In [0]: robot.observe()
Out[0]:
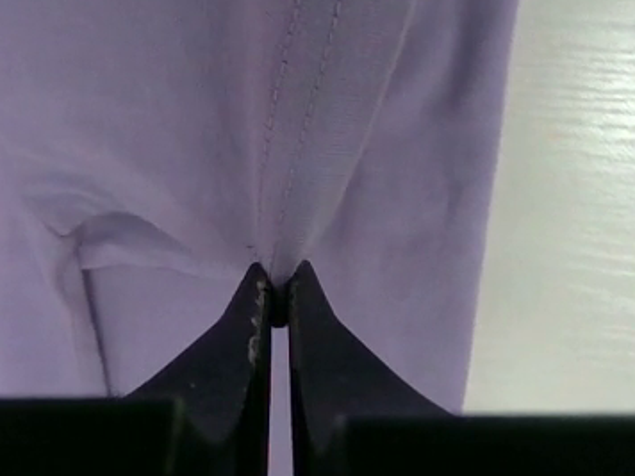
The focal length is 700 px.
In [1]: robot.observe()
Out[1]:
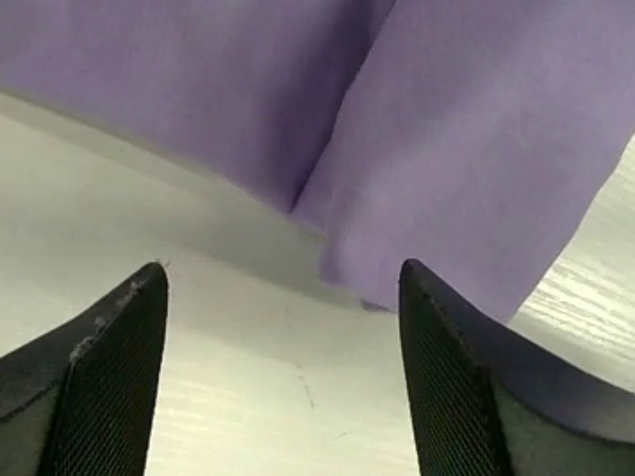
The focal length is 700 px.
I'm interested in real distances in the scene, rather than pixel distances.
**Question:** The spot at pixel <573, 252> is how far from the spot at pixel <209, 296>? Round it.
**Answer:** ~6 inches

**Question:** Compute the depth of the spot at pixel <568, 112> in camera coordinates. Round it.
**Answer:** ~7 inches

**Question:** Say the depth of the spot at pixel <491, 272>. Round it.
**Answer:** ~8 inches

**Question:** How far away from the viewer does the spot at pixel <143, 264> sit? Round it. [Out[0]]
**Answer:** ~8 inches

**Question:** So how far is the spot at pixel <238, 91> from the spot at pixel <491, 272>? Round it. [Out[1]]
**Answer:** ~4 inches

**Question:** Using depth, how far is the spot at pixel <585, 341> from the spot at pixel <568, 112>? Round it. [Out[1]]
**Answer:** ~6 inches

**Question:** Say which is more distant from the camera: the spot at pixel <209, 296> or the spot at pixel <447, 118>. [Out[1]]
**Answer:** The spot at pixel <209, 296>

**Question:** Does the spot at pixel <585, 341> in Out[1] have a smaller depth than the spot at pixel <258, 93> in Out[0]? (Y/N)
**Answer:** N

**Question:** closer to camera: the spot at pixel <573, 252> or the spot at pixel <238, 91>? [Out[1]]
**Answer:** The spot at pixel <238, 91>

